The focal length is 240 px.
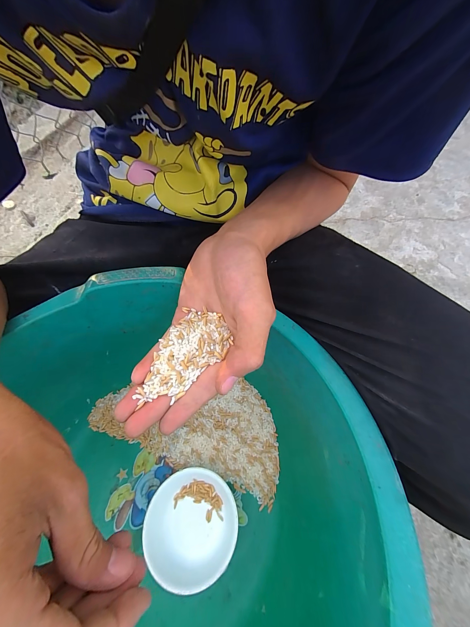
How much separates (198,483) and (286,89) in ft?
1.19

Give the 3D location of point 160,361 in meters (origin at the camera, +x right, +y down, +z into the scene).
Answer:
(-0.055, 0.036, 0.178)

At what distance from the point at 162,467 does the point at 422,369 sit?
274mm

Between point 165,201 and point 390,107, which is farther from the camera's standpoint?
point 165,201

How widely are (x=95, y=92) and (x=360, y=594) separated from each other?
1.272 feet

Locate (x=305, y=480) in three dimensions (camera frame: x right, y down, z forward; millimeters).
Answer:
(65, 155, 222)

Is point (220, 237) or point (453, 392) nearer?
point (453, 392)

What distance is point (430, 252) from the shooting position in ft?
2.10

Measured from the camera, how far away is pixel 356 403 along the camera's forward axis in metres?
0.17

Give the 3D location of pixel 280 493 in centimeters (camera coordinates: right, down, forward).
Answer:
(4.8, 19.1, 25.4)

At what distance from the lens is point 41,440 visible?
11.8 centimetres

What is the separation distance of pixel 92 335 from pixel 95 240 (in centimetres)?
13.7

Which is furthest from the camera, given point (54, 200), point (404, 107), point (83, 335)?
point (54, 200)

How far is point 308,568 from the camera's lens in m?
0.19

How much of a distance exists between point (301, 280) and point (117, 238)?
0.25 metres

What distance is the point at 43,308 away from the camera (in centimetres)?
22.4

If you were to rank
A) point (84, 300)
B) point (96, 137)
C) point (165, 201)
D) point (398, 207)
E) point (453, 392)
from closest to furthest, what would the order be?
point (453, 392) < point (84, 300) < point (165, 201) < point (96, 137) < point (398, 207)

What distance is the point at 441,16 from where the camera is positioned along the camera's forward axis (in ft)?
0.40

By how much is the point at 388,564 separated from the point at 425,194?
3.057 feet

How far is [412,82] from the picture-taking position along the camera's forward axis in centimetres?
16.0

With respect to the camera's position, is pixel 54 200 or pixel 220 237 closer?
pixel 220 237

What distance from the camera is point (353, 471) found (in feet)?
0.53

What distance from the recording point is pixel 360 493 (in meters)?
0.15
